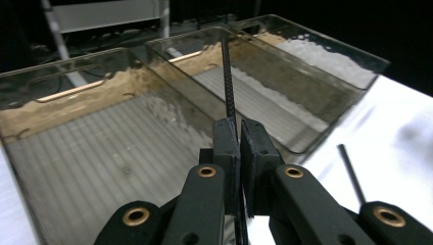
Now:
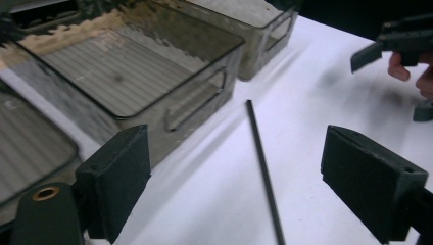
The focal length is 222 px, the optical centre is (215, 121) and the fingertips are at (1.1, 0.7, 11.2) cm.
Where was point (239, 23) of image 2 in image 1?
[344, 83]
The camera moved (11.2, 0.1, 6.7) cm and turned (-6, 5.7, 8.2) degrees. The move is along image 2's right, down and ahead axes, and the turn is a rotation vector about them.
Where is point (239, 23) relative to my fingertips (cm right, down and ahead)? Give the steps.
Same point in image 1: (344, 83)
Lens distortion: small
With the camera's turn undone = (344, 83) rotated by (6, -5.7, -8.2) degrees = (311, 45)
Disparity in x = 311 - 239 = 72 px
Pixels from centre = 311 - 215 = 96 px
Depth = (focal length · move right - pixels from centre · move ahead) / disparity = (222 · 11.2 - 96 · 6.7) / 72 = (2486.4 - 643.2) / 72 = 1843.2 / 72 = 25.6 cm
Right of the camera = (x - centre x) · depth / focal length = (239 - 215) · 25.6 / 222 = 2.8 cm
Down from the camera = (y - centre y) · depth / focal length = (23 - 121) · 25.6 / 222 = -11.3 cm
Offset = (right, down, depth) - fingertips = (2.8, -11.3, 25.6) - (1.1, 0.7, 11.2) = (1.7, -12.0, 14.4) cm
Would closing now pinch that exact spot? no
